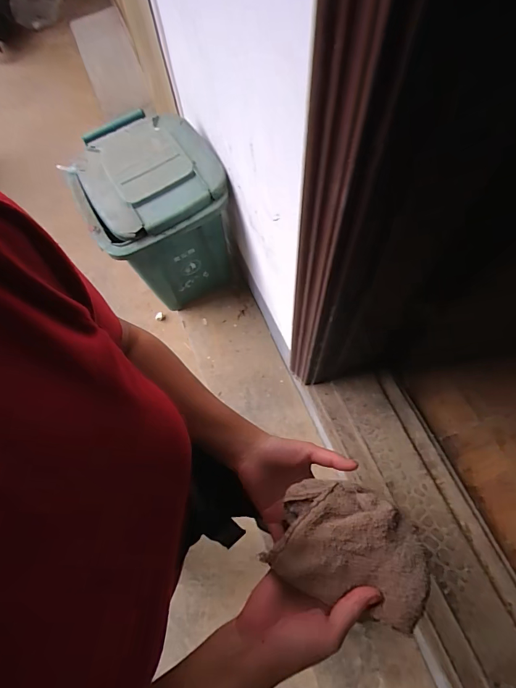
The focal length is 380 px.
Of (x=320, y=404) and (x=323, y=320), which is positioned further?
(x=320, y=404)

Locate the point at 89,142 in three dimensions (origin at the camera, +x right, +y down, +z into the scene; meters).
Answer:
(-0.542, -0.647, 1.235)

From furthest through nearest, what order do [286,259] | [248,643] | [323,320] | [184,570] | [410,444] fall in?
[184,570] > [286,259] > [410,444] > [323,320] > [248,643]

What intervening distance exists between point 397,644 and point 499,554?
1.340 feet

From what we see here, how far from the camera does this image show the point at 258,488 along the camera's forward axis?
0.452m

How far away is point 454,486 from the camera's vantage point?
104.5 cm

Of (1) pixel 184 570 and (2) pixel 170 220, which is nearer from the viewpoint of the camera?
(2) pixel 170 220

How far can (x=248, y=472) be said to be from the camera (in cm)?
45.2

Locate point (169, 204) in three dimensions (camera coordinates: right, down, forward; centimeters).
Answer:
(-25.1, -39.5, 108.4)

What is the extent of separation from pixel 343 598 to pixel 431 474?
0.814 m

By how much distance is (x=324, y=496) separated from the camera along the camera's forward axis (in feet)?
1.219

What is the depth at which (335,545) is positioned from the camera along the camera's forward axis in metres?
0.355

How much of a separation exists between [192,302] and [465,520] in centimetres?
117.6

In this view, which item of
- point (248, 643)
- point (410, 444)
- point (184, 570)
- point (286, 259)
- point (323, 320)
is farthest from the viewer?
point (184, 570)

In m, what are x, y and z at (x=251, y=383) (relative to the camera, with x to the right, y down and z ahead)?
(-0.024, 0.148, 1.445)

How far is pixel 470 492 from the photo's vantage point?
3.484 ft

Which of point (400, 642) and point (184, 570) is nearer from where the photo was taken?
point (400, 642)

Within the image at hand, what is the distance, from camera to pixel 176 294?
146.7 cm

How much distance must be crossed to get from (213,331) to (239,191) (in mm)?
625

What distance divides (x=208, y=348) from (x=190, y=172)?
2.197 feet

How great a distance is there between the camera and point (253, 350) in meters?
1.489

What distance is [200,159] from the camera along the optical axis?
44.10 inches

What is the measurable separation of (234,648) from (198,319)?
1.319m
